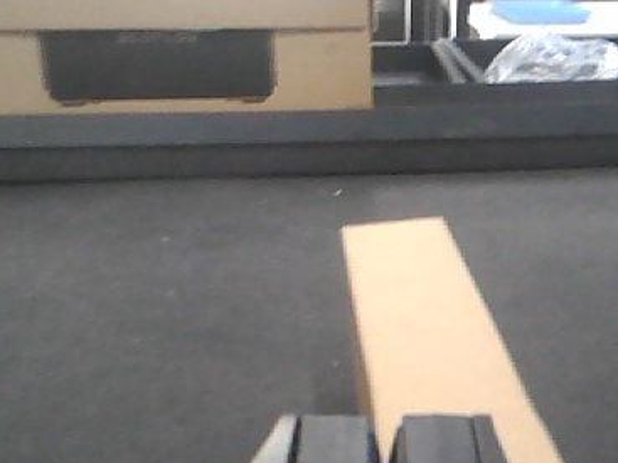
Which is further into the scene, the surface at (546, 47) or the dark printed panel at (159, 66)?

As for the surface at (546, 47) and the dark printed panel at (159, 66), the farther away is the surface at (546, 47).

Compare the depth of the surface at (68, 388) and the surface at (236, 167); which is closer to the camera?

Between the surface at (68, 388) and the surface at (236, 167), the lens is nearest to the surface at (68, 388).

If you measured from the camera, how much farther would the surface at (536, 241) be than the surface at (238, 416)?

The range offset of the surface at (536, 241) beyond the surface at (238, 416) is 9.2 inches.

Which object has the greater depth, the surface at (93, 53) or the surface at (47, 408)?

Between the surface at (47, 408) and the surface at (93, 53), the one that lies farther from the camera is the surface at (93, 53).

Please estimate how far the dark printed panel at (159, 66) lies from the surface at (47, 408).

As the crow flies, the dark printed panel at (159, 66) to the surface at (47, 408) is 18.8 inches.

